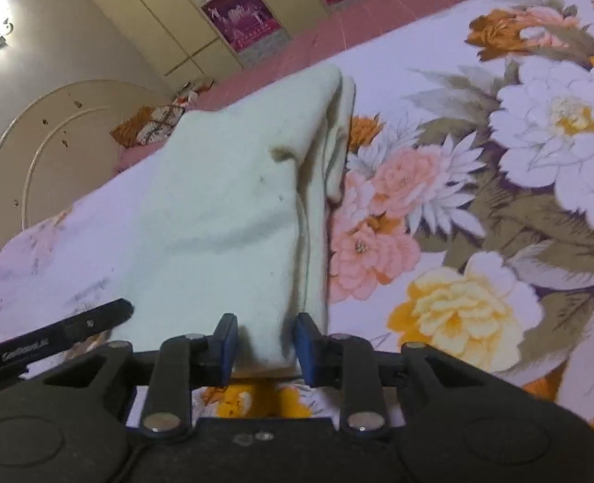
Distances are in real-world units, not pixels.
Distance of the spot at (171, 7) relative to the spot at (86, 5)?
0.64 meters.

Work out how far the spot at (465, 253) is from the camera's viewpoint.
0.14 meters.

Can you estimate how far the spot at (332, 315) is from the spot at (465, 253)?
0.07 meters.

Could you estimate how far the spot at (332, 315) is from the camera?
0.16 meters.

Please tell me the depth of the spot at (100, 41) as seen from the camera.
1.77 meters.

